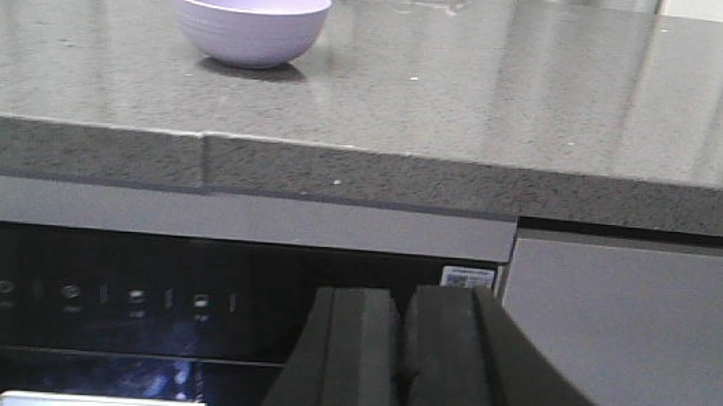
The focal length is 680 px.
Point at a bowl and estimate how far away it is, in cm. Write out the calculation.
Position in the image: (247, 21)
Endpoints: (177, 21), (323, 21)
Size in the image = 323 − 177 = 146 px
Real size ≈ 11.6 cm
Depth = focal length × real size / size in the image = 680 × 11.6 / 146 = 54.0 cm
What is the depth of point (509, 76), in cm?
66.7
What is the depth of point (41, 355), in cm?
53.2
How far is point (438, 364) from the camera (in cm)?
9.5
